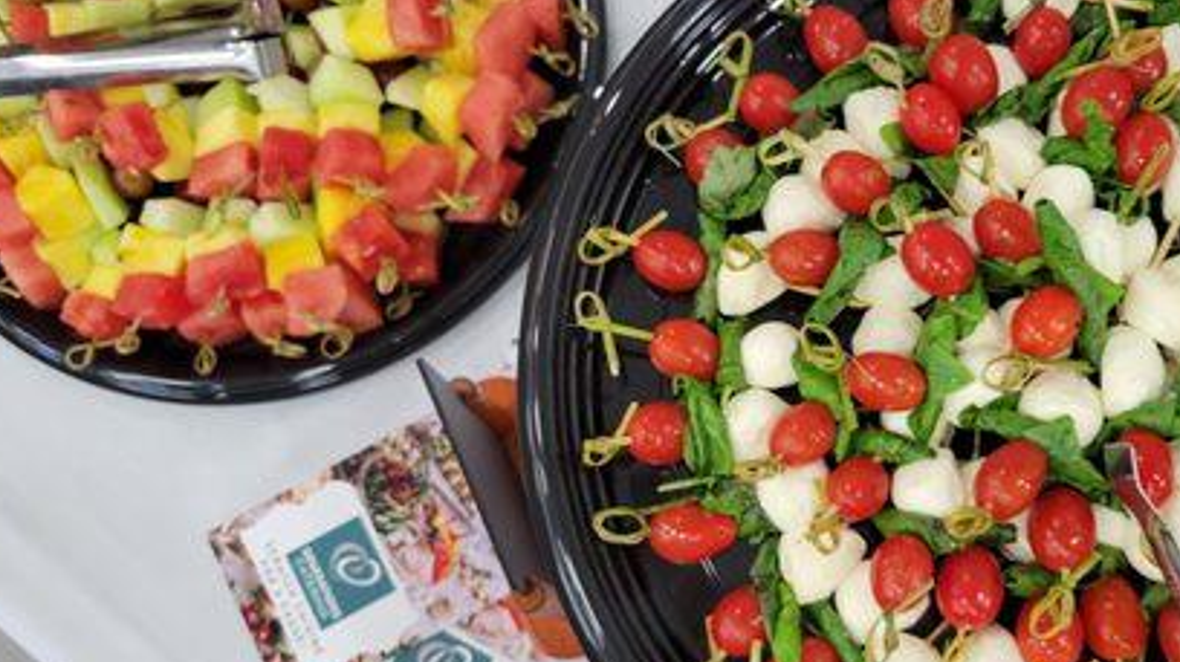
I'd like the distance from the camera to the fresh basil leaf near [1077, 278]. I need it in centimeters.
Maybe 60.1 cm.
How far is the mozzarella ball near [1166, 307] to the fresh basil leaf near [1077, 278] (centimeters)?
My estimate is 3.5 cm.
